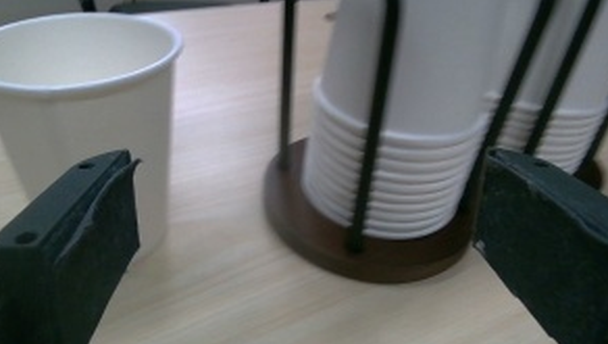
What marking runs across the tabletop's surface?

Faint wood grain

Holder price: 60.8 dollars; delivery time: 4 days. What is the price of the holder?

60.8 dollars

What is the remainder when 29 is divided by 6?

The remainder is 5, since 6 times 4 is 24 and 29 minus 24 is 5.

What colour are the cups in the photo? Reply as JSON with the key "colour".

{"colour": "white"}

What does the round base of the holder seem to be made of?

The round base seems to be made of dark wood.

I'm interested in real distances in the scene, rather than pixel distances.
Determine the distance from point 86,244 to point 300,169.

17.4 centimeters.

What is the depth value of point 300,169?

24.1 centimeters.

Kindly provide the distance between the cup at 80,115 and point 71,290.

8.9 centimeters.

